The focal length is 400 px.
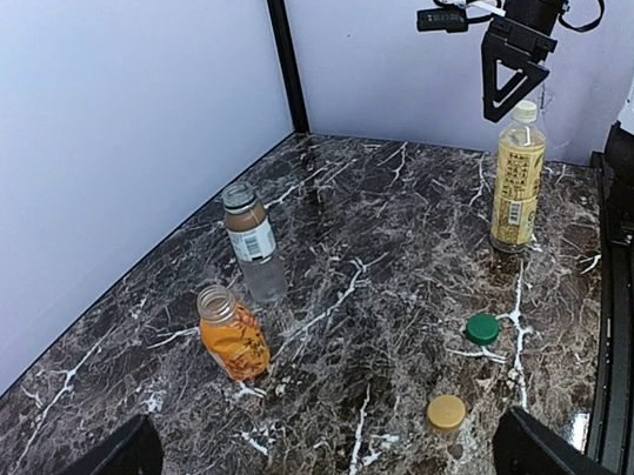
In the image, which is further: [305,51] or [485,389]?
[305,51]

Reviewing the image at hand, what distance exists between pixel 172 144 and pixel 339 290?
433 millimetres

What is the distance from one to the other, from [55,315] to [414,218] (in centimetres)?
61.4

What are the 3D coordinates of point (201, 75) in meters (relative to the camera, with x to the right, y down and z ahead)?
(-0.232, -0.323, 0.743)

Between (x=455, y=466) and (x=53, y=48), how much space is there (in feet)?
2.440

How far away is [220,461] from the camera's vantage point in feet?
1.207

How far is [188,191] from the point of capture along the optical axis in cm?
77.9

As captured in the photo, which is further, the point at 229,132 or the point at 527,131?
the point at 229,132

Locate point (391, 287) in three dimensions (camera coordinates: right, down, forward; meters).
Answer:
(0.098, 0.066, 0.525)

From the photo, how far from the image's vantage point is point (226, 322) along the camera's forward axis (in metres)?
0.399

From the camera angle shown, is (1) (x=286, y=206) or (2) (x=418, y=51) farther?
(2) (x=418, y=51)

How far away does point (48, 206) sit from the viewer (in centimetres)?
53.1

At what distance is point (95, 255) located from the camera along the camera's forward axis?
622 millimetres

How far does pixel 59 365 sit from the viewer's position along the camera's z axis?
498 millimetres

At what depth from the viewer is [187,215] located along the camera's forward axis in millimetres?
792

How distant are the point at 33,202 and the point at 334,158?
23.17 inches

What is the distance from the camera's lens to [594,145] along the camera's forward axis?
69.8cm
